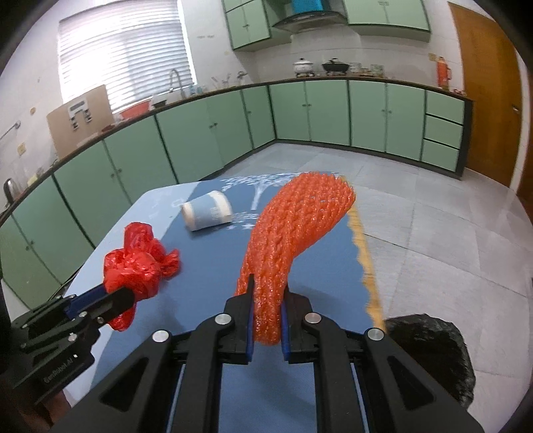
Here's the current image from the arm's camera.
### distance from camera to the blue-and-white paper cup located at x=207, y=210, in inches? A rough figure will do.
Approximately 13 in.

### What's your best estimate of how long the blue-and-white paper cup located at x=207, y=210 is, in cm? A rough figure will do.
Approximately 8 cm.

